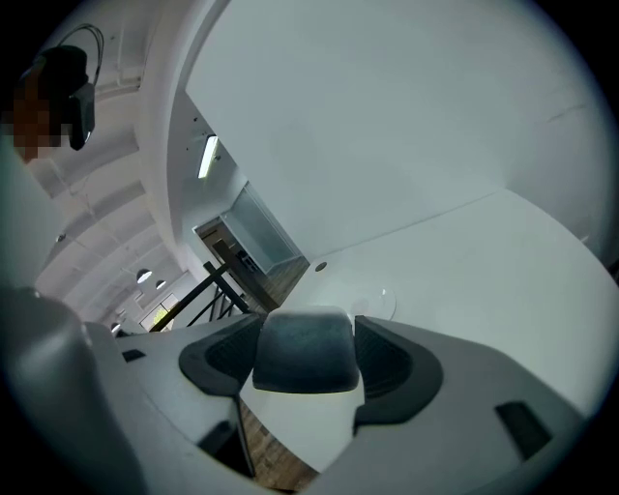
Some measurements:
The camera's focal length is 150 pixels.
How far does the spot at pixel (x=217, y=273) lie from the point of view of this shot, in m?
1.49
How far does the spot at pixel (x=245, y=215) lie from the point of view of this shot, in m?
4.37
How far does the spot at pixel (x=209, y=231) lie from the point of view of this shot, in m?
4.42
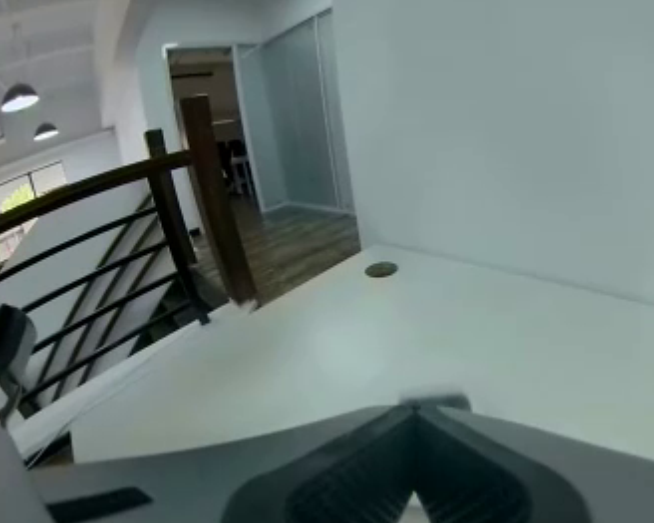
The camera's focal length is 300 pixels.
How far does the spot at pixel (x=493, y=118) lie from the point of view of this shot, in m?
0.37
How far does the spot at pixel (x=188, y=50) lie from the point of view of this shot, in m?
3.93
How far does the spot at pixel (x=369, y=390) lie from the point of view of this shot, in m?
0.31
